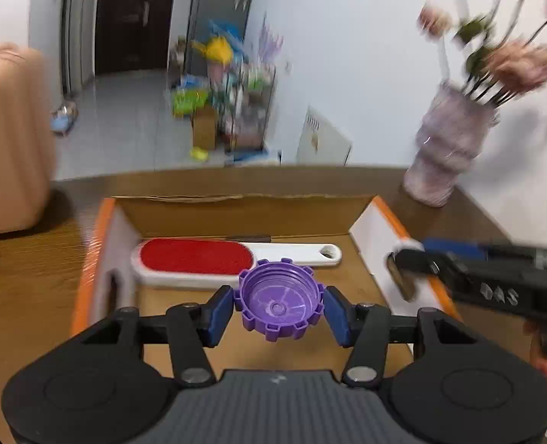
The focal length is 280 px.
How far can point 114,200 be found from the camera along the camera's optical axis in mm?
269

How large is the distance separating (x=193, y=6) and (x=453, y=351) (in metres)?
2.889

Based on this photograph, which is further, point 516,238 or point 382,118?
point 382,118

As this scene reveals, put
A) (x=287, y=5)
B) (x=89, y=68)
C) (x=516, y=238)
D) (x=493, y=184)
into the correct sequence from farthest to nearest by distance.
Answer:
(x=89, y=68)
(x=287, y=5)
(x=493, y=184)
(x=516, y=238)

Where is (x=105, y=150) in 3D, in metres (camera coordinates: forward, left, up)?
(1.873, 1.305, 0.554)

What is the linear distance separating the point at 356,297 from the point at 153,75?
4.388 metres

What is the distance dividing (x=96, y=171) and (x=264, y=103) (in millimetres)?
1261

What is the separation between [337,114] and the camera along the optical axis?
1167 millimetres

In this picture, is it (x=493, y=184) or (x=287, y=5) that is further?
(x=287, y=5)

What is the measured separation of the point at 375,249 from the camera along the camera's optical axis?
346mm

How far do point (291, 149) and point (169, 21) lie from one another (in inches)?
133.73

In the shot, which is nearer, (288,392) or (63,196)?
(288,392)

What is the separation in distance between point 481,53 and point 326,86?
102.5 cm

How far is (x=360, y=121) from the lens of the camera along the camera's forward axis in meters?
1.037

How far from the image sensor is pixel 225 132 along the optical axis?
2047mm

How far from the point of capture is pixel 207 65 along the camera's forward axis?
2311mm

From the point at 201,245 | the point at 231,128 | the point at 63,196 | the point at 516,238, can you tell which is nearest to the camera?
the point at 201,245

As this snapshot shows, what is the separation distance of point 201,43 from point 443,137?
2464 millimetres

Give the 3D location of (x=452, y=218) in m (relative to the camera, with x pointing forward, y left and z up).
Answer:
(0.502, -0.366, 0.008)

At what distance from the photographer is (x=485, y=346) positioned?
0.058 m

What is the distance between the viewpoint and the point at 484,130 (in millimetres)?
390

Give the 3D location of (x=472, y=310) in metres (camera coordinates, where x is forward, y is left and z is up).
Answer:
(0.323, -0.287, -0.128)

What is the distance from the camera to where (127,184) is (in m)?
0.403
